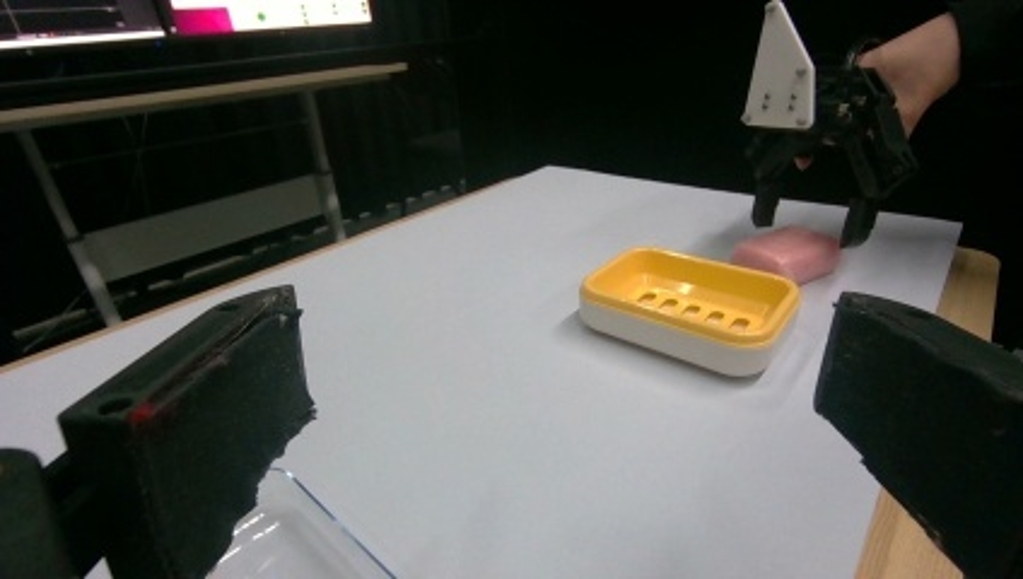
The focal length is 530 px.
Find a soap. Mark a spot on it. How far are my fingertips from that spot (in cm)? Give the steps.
Where the fingertips would meet: pixel (556, 324), depth ≈ 11.4 cm
Soap: pixel (794, 252), depth ≈ 40.6 cm
Ahead = object depth - fingertip depth = 40.6 - 11.4 = 29.2 cm
Right of the fingertips ≈ 21.1 cm
Down from the fingertips ≈ -3.7 cm
Distance = √(ahead² + right² + down²) = √(29.2² + 21.1² + (-3.7)²) = 36.2 cm
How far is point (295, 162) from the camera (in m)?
2.055
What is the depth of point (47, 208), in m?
1.588
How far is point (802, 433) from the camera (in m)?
0.275
